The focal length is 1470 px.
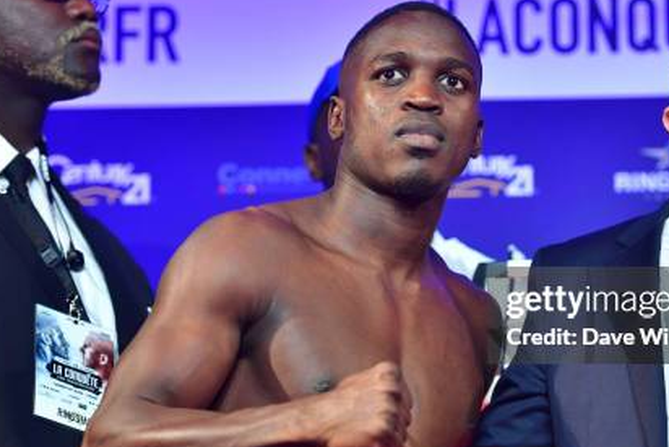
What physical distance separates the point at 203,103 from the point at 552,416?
5.60 ft

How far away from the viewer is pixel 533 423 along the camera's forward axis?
2625 mm

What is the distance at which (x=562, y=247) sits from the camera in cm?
280

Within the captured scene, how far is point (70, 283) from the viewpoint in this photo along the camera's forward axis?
9.92ft

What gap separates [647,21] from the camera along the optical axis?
3908 mm

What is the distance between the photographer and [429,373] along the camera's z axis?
2.52m

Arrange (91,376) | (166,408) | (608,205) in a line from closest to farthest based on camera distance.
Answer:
(166,408) → (91,376) → (608,205)

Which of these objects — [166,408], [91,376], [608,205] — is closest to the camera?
[166,408]

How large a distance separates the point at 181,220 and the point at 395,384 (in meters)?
1.84

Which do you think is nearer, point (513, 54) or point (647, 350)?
point (647, 350)

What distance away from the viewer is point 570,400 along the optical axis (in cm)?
260

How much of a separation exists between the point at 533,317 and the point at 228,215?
604 mm

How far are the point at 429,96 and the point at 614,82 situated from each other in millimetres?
1456

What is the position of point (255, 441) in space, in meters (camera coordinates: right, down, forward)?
(-0.12, 0.33, 2.22)

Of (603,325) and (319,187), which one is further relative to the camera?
(319,187)

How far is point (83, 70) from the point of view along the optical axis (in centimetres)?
326

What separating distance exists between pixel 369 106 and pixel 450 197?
1345 mm

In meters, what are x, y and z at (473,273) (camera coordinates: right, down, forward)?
(0.36, 0.13, 3.81)

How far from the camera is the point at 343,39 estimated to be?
399 centimetres

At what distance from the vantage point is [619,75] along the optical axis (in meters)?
3.89

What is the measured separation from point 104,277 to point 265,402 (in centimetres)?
92

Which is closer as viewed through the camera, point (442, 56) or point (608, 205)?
point (442, 56)

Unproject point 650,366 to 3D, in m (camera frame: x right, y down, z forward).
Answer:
(0.56, 0.25, 2.58)
